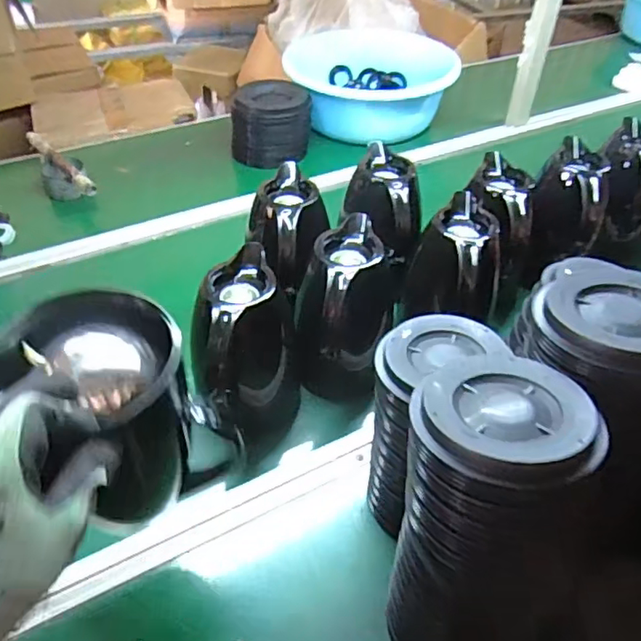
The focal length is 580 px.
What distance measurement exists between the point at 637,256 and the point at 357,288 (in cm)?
58.6

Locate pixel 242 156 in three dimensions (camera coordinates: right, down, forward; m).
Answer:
(-0.163, -0.343, 1.217)

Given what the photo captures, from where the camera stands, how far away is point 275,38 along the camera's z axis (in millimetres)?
1909

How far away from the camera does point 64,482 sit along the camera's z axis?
322 mm

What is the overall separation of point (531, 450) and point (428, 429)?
64 mm

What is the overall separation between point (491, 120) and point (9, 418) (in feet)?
4.247

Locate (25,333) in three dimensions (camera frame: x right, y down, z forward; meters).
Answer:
(-0.211, 0.009, 0.415)

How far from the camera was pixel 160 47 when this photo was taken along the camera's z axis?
2592 millimetres

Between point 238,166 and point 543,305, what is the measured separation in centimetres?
90.7

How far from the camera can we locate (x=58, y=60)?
1.627 meters

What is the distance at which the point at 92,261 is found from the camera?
97.5 cm

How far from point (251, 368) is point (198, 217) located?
45.1 cm

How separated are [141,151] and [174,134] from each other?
7.5cm

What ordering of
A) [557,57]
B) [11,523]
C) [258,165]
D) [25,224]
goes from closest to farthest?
[11,523] < [25,224] < [258,165] < [557,57]

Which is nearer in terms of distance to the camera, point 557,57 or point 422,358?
point 422,358

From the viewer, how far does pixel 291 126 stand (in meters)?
1.187

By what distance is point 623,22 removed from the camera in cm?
187.0

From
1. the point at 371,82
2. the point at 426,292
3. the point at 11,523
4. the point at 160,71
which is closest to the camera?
the point at 11,523

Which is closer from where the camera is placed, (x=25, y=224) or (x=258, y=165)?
(x=25, y=224)

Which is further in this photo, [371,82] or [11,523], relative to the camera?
[371,82]

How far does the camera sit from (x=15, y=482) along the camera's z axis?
0.942ft

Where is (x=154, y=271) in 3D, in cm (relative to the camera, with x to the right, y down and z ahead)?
(-28.9, -8.5, 101.3)

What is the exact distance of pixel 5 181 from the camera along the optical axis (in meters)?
1.070
